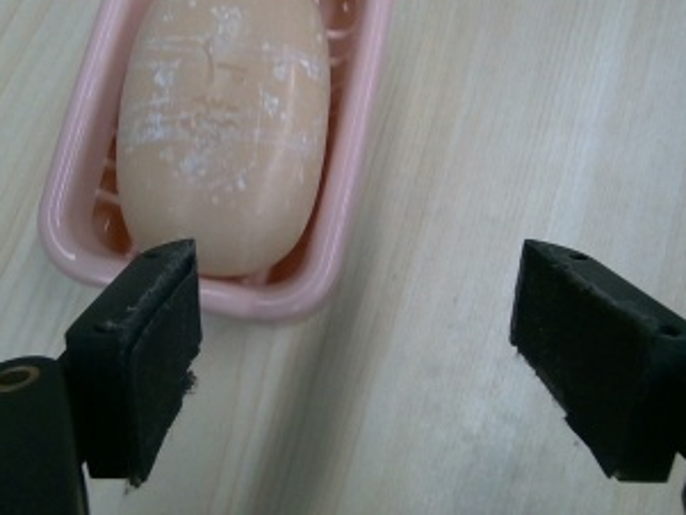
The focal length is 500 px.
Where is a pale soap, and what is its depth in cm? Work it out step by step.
Pixel: (222, 133)
Edges: (122, 112), (326, 129)
Size in the image = sqrt((326 - 122)**2 + (129 - 112)**2) = 205 px
Real size ~ 5.5 cm
Distance from the camera = focal length * real size / size in the image = 500 * 5.5 / 205 = 13.4 cm
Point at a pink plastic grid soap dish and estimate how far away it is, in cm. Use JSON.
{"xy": [85, 235], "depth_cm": 14.1}
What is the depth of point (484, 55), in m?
0.178
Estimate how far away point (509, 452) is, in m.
0.157
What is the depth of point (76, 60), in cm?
17.7
